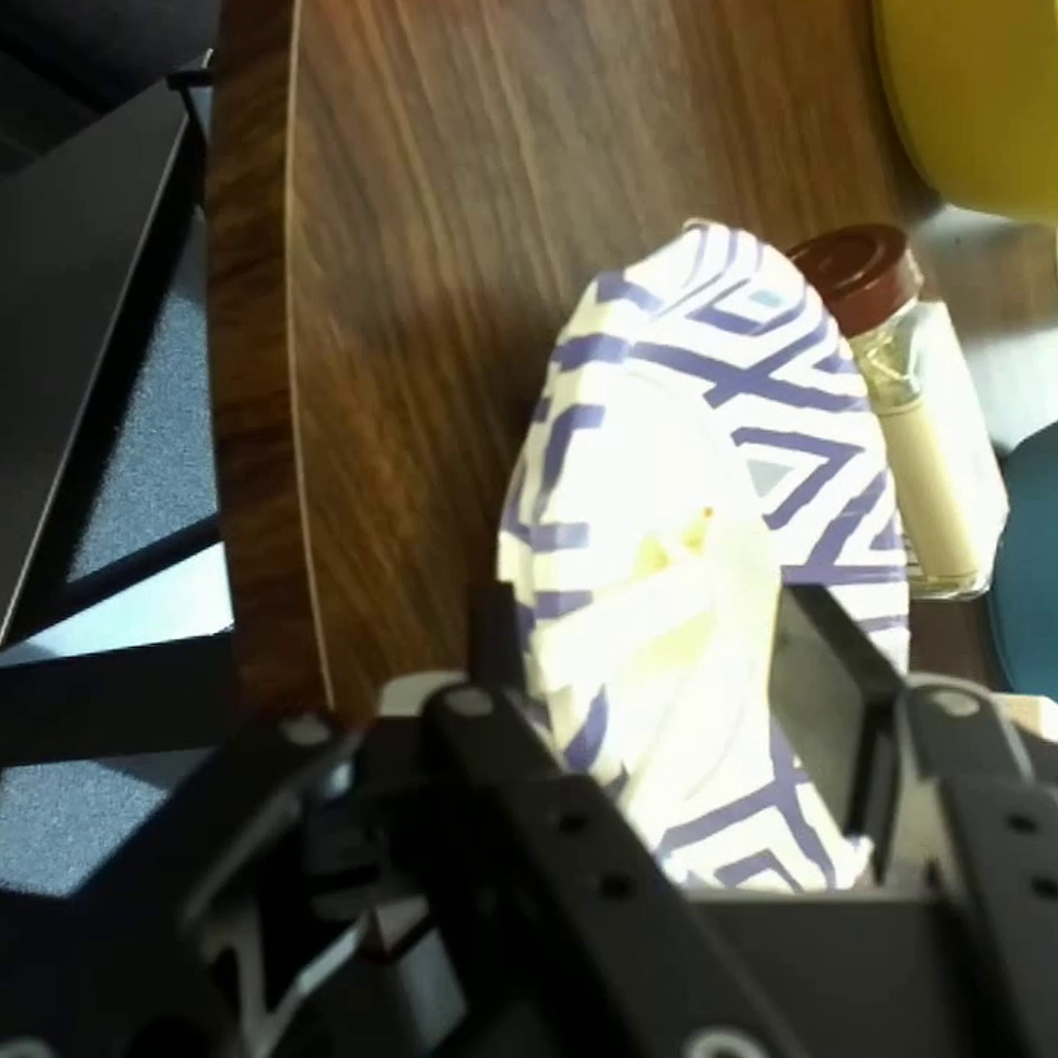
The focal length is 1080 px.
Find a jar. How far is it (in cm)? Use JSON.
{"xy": [857, 262], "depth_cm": 27.8}
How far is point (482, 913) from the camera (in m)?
0.105
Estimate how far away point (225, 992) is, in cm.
9.3
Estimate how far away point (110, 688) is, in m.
0.484
